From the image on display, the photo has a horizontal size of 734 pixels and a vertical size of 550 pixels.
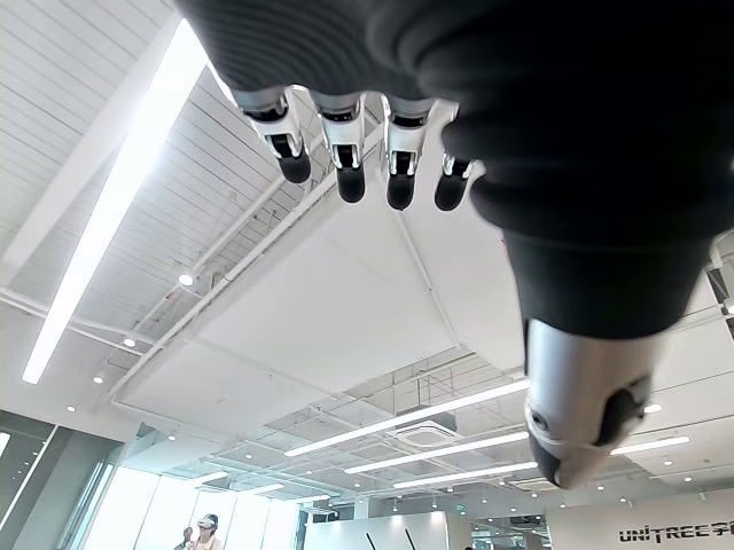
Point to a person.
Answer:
(207, 529)

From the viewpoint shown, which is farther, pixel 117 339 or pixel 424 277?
pixel 117 339

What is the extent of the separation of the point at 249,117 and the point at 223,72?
0.172ft

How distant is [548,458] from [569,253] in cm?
6.8

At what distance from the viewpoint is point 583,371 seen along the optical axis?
82 mm

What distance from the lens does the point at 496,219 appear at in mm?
68

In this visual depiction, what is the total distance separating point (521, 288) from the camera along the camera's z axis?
80 mm

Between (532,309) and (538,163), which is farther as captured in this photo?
(532,309)

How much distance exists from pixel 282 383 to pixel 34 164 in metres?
1.591

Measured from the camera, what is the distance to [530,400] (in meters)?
0.097

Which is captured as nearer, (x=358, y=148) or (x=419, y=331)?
(x=358, y=148)

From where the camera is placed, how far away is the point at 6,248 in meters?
1.790

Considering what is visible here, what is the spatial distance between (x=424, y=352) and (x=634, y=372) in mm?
1896

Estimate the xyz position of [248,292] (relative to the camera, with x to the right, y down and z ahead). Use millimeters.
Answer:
(-617, -16, 1733)

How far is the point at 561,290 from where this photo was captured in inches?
2.79

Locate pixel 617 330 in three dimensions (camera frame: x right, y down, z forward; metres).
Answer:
(0.048, 0.007, 0.072)

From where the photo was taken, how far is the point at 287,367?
216.1 cm

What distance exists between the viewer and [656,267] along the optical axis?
0.061 metres
